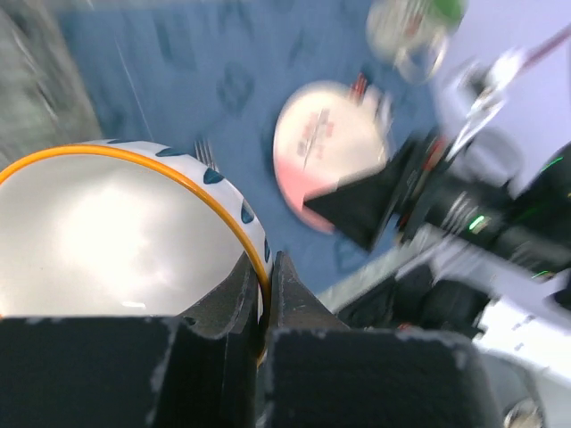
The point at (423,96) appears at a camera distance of 0.65 m.
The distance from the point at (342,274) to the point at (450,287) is 0.15 m.
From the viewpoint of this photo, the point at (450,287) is 0.48 m away.
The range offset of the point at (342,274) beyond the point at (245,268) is 0.41 m.
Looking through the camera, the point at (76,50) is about 0.36 m away.
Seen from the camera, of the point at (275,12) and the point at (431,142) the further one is the point at (275,12).
